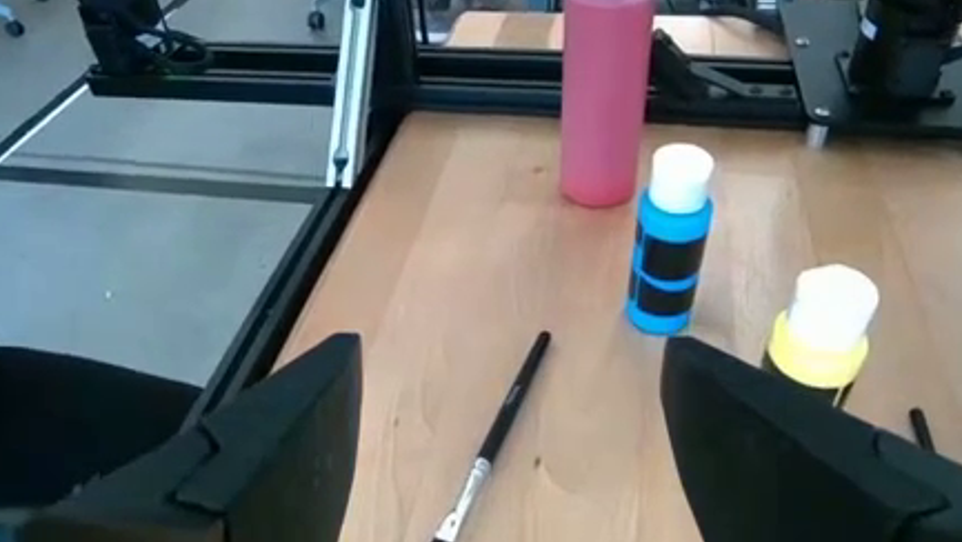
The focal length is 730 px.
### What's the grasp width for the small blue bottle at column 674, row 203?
3.3 cm

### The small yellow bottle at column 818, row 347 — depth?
26.0 cm

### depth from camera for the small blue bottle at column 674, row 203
32.6 cm

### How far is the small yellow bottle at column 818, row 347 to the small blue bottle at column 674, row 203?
9.2 cm

